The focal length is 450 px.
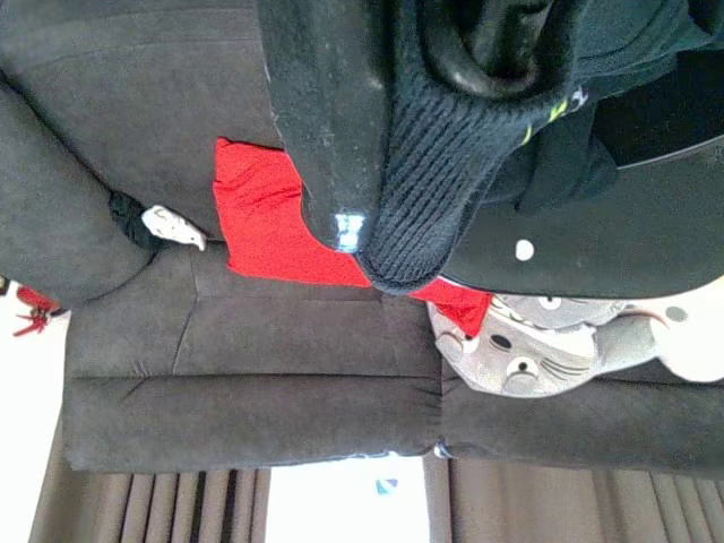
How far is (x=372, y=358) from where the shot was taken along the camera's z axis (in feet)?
3.336

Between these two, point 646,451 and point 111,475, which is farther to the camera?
point 111,475

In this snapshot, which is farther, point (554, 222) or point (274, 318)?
point (274, 318)

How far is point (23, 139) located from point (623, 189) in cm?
74.9

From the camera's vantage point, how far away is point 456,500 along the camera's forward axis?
1.143 m

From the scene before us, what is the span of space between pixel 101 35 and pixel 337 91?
2.213 feet

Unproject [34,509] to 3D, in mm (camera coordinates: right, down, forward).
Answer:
(-870, 609, 1172)

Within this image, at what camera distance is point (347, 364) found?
1.013 metres

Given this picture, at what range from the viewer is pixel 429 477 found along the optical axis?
3.807 feet

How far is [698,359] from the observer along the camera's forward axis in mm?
863

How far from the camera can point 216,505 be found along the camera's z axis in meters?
1.179

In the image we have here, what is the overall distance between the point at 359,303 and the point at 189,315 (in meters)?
0.377

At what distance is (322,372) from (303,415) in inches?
4.05

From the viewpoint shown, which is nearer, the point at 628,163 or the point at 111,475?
the point at 628,163

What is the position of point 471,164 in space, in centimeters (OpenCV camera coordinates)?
(1.6, -1.7, 6.6)

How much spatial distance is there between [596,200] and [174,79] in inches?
21.79

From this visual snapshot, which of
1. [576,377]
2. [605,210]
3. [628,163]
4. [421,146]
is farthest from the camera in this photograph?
[576,377]

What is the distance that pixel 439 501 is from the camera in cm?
114.5

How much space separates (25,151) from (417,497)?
1141mm

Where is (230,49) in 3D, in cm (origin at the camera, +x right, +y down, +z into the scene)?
(-17.6, -30.7, 58.8)

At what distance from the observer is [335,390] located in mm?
1008

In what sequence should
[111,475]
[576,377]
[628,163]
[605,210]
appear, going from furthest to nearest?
[111,475] > [576,377] > [605,210] > [628,163]

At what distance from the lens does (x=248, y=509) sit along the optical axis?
118.3cm
